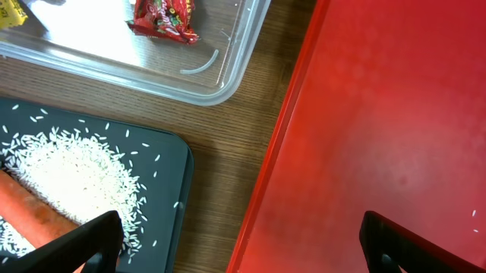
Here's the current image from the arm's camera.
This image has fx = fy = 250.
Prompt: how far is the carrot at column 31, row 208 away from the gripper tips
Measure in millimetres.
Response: About 215 mm.

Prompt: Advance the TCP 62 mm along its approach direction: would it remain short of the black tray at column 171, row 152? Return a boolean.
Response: True

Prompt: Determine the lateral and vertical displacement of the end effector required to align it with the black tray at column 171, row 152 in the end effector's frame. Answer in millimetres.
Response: Left by 66 mm, down by 41 mm.

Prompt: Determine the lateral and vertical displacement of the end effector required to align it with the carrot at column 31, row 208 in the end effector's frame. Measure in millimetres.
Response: Left by 181 mm, down by 75 mm.

